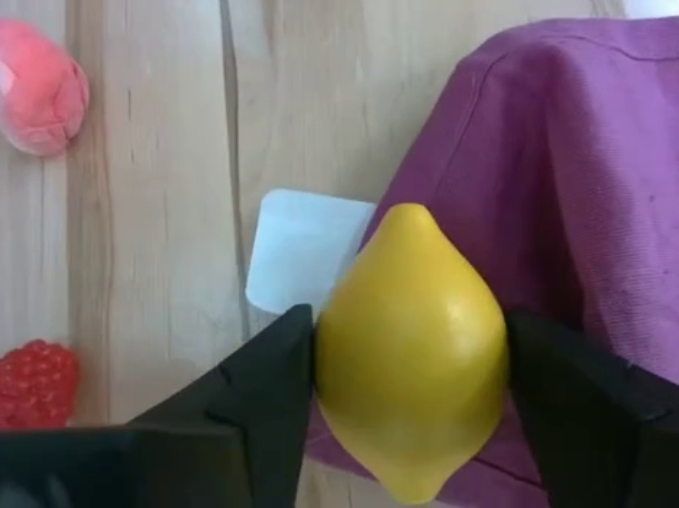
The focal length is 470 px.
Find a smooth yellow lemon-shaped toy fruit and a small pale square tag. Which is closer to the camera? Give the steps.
Smooth yellow lemon-shaped toy fruit: at (411, 348), depth ≈ 8.7 cm
Small pale square tag: at (301, 251), depth ≈ 12.7 cm
Depths: 8.7 < 12.7
Closer to the camera: smooth yellow lemon-shaped toy fruit
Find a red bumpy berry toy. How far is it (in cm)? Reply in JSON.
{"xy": [13, 390], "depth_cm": 10.2}
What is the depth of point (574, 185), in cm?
10.7
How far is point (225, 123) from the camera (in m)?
0.134
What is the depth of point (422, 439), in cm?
8.8
